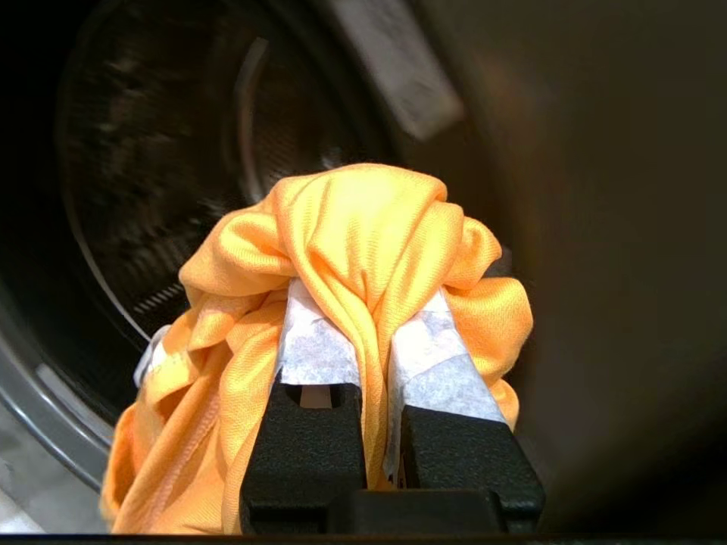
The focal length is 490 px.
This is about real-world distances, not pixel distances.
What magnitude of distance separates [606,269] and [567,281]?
0.99 inches

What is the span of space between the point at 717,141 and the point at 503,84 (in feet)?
0.37

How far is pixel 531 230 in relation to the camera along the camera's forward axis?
0.34 m

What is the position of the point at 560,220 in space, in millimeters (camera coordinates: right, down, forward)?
(123, -33, 322)

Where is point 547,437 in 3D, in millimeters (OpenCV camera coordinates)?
(147, 132, 409)

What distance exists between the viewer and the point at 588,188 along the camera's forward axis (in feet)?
1.00

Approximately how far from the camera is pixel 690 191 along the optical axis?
0.28 metres

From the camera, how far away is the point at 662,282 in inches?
12.09

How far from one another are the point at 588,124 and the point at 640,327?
13.3 cm

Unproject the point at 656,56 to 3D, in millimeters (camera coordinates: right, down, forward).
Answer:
(146, -108, 258)

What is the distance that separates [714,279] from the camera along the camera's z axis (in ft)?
0.96

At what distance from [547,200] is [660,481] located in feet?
0.79

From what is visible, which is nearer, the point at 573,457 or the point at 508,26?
the point at 508,26

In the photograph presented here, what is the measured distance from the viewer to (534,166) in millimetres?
315

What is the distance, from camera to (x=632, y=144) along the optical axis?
0.28 metres

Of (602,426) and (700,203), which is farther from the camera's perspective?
(602,426)

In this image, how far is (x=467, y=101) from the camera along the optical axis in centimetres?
31.6

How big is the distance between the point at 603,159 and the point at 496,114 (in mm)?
67

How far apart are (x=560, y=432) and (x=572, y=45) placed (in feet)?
0.92

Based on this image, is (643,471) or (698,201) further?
(643,471)

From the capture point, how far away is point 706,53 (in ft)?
0.82
